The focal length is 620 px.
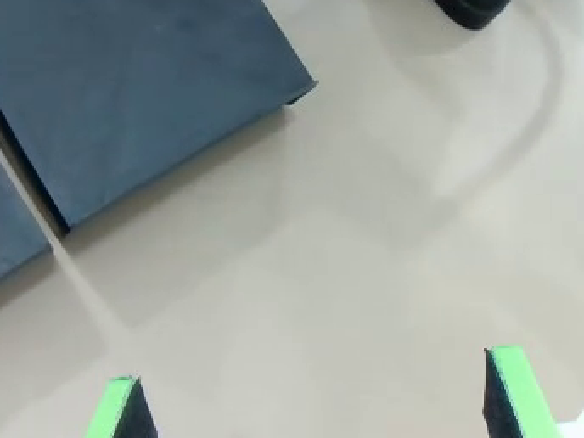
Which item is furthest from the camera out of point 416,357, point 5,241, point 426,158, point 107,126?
point 426,158

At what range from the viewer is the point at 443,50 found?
594mm

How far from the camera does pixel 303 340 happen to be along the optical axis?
0.448m

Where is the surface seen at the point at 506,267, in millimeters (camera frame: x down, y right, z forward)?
(43, 187, 514)

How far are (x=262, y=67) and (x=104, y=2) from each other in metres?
0.127

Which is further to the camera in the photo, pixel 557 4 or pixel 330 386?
pixel 557 4

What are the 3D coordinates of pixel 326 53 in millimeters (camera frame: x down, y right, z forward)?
(-153, 32, 556)

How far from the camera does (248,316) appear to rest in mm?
446

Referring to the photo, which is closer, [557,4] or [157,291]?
[157,291]

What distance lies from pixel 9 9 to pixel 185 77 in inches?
5.39

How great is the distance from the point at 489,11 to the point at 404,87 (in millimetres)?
130

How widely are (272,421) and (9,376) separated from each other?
18.8 centimetres

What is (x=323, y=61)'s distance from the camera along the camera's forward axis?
55.0 cm

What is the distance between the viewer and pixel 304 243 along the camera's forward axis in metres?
0.478

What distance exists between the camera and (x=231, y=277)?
45.4 cm

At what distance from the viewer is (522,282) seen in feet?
1.680

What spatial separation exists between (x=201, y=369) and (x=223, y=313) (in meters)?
0.045

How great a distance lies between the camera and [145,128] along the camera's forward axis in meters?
0.406

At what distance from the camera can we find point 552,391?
1.568ft

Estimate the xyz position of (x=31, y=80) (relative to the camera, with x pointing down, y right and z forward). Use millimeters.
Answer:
(-91, -174, 379)

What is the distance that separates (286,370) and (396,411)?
90mm

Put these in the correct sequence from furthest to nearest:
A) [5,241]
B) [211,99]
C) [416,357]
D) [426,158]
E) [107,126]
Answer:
[426,158] → [416,357] → [211,99] → [107,126] → [5,241]

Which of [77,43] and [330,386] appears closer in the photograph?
[77,43]
